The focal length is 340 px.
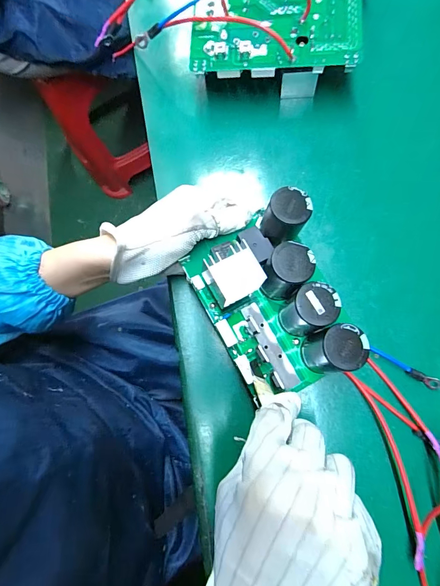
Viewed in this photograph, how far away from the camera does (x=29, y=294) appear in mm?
295

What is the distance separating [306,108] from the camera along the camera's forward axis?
368mm

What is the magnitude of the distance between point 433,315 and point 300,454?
0.222 m

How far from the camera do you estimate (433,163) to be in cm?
35.3

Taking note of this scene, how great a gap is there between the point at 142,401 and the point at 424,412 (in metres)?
0.297

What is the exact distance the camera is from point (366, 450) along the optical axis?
0.986ft

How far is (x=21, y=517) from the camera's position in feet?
0.533

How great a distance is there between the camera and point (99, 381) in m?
0.410

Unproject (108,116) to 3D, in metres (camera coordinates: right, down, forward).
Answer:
(-0.384, -0.611, 1.183)

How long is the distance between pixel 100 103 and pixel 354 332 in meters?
1.251

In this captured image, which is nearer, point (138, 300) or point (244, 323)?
point (244, 323)

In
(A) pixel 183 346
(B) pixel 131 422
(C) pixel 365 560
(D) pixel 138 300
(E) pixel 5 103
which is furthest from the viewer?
(E) pixel 5 103

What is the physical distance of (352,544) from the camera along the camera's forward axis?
0.166 meters

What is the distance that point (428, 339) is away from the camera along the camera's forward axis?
320 millimetres

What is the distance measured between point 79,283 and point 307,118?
0.289m

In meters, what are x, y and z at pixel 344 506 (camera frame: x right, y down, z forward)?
(0.064, 0.110, 0.177)

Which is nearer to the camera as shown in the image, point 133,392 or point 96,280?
point 96,280

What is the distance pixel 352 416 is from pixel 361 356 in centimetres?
9.4

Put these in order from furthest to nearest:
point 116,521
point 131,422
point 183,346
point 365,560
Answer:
point 131,422 → point 183,346 → point 116,521 → point 365,560

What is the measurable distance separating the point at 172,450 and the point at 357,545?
0.902 ft

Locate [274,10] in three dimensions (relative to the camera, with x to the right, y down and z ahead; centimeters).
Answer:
(5.3, -27.4, 33.1)

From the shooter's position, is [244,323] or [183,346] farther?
[183,346]

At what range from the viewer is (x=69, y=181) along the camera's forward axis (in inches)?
48.44
